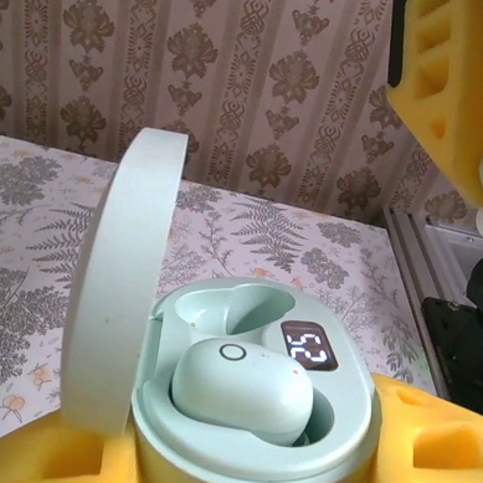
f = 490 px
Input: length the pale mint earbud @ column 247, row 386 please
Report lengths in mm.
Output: Approximately 21 mm.
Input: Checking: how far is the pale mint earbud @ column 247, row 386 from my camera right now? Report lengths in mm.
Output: Maybe 68 mm.
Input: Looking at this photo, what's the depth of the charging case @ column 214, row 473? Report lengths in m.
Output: It's roughly 0.062 m from the lens.
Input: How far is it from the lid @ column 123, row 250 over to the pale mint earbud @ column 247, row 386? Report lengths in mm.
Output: About 27 mm.
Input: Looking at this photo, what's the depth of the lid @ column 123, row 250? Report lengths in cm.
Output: Maybe 5.6 cm.
